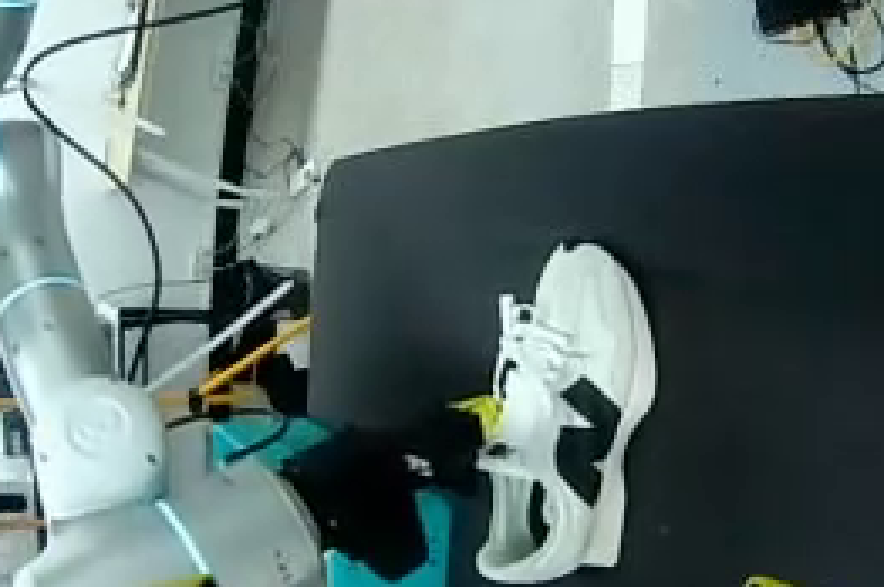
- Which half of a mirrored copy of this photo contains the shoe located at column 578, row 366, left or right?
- left
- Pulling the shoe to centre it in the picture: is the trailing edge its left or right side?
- right
